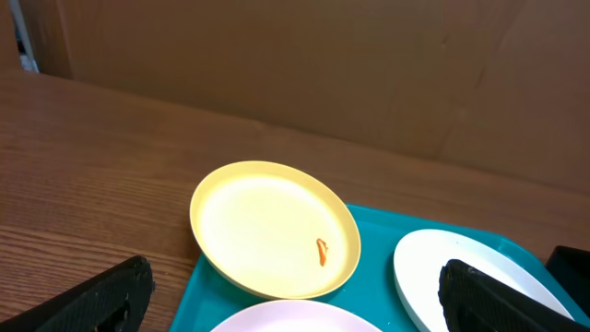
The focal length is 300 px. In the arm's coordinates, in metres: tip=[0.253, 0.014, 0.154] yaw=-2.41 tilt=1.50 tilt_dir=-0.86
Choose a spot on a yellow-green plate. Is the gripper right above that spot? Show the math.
Yellow-green plate: pixel (275, 226)
Spot straight below the gripper: below the picture
Offset right in the picture ~ 0.012 m
Offset up in the picture ~ 0.193 m
Picture right, in the arm's axes = (cos(yaw), sin(yaw)) = (cos(-2.41), sin(-2.41)) = (-0.744, -0.668)
Picture up, in the arm's axes = (-sin(yaw), cos(yaw)) = (0.668, -0.744)
Move = offset right * picture right + offset up * picture up = 0.012 * (-0.744, -0.668) + 0.193 * (0.668, -0.744) = (0.120, -0.152) m
Target = tip + move = (0.253, 0.014) + (0.120, -0.152) = (0.373, -0.138) m
Length of the move = sqrt(0.120**2 + (-0.152)**2) = 0.194 m
Lined up (within 0.02 m)? 0.194 >= 0.02, so no
